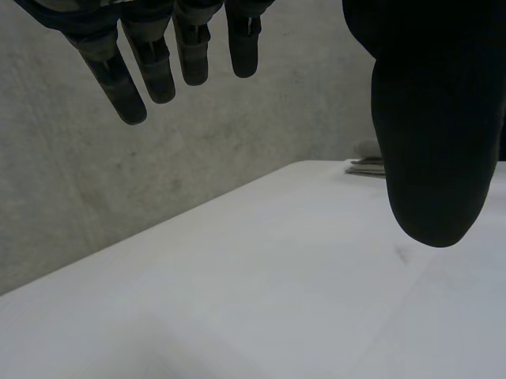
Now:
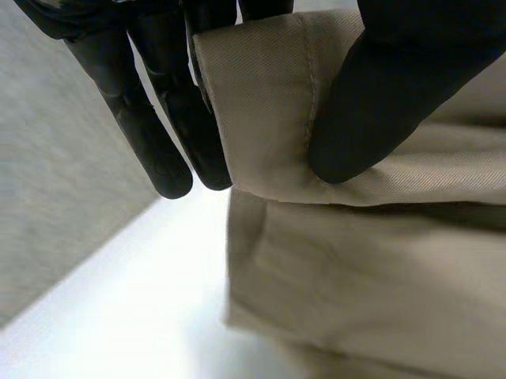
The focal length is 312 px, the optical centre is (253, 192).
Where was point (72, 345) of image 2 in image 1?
out of view
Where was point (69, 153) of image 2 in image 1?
[15, 188]
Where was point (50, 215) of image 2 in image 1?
out of view
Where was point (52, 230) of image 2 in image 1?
out of view
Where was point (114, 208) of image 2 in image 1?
[41, 252]
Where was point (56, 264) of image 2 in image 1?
out of view
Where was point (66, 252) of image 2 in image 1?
out of view
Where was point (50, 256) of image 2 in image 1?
out of view
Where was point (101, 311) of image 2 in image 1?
out of view
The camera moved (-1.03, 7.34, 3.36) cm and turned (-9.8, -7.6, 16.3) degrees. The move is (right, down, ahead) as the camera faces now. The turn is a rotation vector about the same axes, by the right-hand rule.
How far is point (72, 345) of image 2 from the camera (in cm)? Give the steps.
Match in image 1: out of view, so can't triangulate
Depth ~ 33.6 cm
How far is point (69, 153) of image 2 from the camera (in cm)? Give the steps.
Match in image 1: (15, 188)
Lens distortion: small
Without the rotation = (15, 188) rotated by (9.8, 7.6, -16.3) degrees = (75, 194)
Parallax in y = 194 - 153 = 41 px
Pixels from centre = 194 - 192 = 2 px
Depth = (focal length * move down - pixels from centre * move ahead) / parallax = (312 * 7.34 - 2 * 3.36) / 41 = (2290.08 - 6.72) / 41 = 2283.36 / 41 = 55.7 cm
